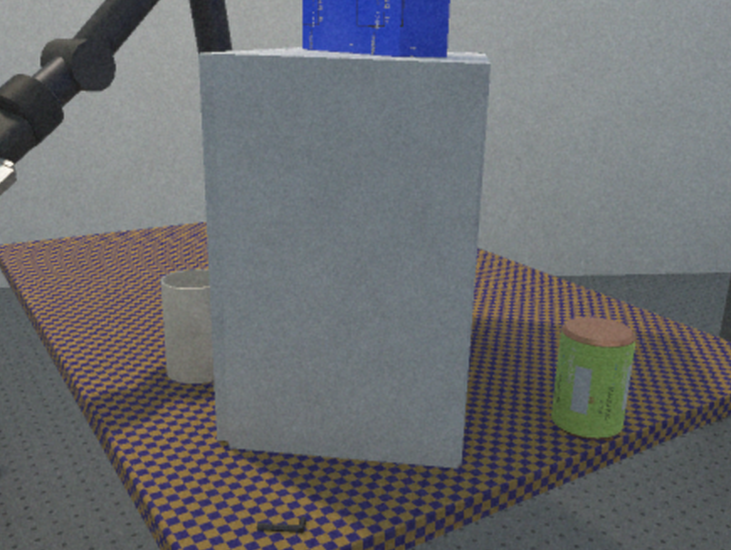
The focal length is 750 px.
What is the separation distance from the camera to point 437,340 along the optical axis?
66.6 centimetres

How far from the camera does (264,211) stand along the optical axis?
65.2cm

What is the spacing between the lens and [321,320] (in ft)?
2.217

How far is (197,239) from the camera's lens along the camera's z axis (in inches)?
57.29

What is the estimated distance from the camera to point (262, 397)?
2.323 ft

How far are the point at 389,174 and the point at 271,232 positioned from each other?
117 mm

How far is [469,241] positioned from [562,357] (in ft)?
0.658

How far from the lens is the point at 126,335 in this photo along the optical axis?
3.261 ft

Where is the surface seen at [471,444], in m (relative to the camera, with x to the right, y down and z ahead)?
(0.106, 0.171, 0.744)

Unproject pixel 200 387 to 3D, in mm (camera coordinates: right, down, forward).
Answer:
(-188, 129, 853)

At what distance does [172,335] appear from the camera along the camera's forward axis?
2.791ft

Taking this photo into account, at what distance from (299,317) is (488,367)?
1.087 ft

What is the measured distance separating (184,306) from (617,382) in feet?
1.538

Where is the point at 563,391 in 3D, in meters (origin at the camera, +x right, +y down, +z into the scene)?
(0.204, 0.119, 0.758)

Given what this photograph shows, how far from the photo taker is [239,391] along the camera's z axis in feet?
2.328

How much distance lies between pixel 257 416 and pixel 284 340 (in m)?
0.085

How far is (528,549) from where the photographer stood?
6.427ft
